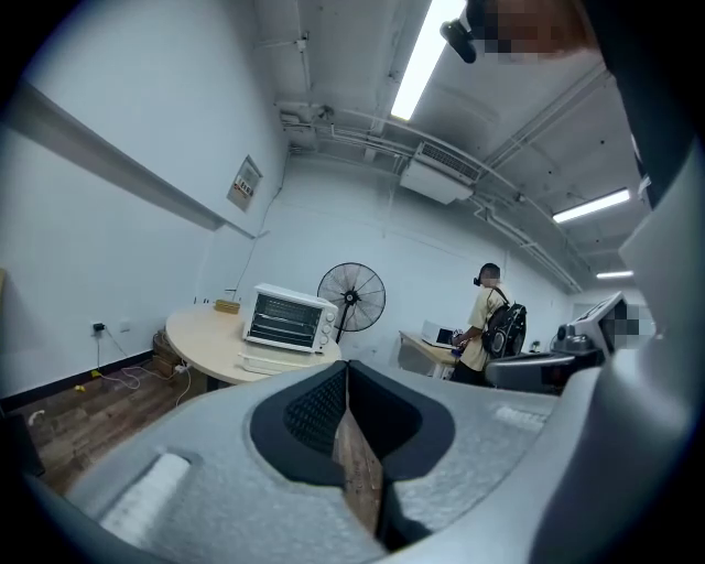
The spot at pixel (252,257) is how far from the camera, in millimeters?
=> 2214 millimeters
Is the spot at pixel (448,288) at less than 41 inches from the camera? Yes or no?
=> no
